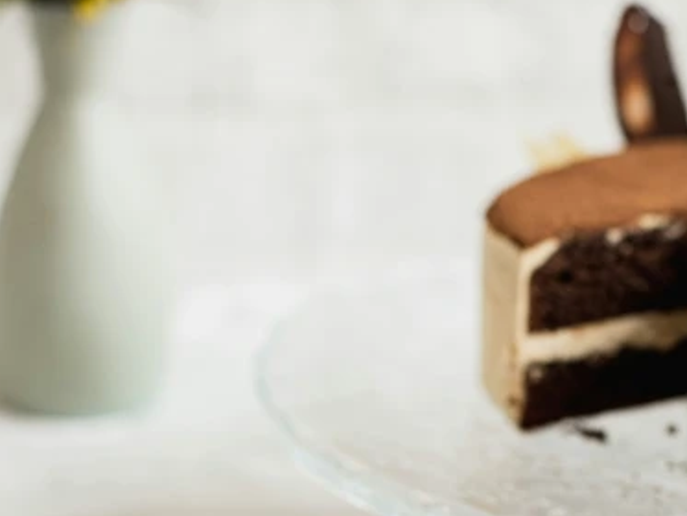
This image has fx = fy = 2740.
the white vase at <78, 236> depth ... 1.26m.
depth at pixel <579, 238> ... 1.13m.
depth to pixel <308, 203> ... 1.58m.
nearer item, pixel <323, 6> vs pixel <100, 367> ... Pixel <100, 367>.
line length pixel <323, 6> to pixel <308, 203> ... 0.12m.
